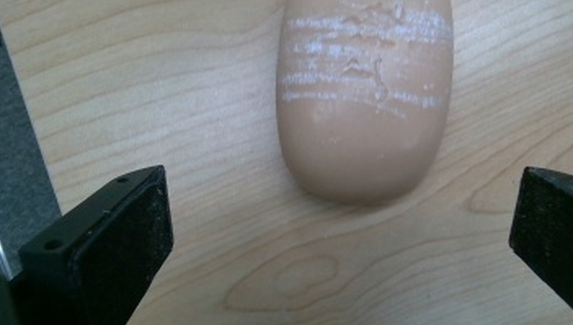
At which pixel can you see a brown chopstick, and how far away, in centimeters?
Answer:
I can't answer that: there isn't a brown chopstick in the photo.
Work out how far the spot at pixel x=320, y=275 is from the camera's viewpoint. A rough figure will do. Reply in plain English.
Answer:
That's 13 cm.
Distance of the spot at pixel x=209, y=69 from the lens? A rough figure will do. Reply in plain English.
Answer:
Somewhere near 14 cm.
Locate a wooden table and estimate the distance from the camera (centimeters).
Answer:
x=204, y=100, 14 cm
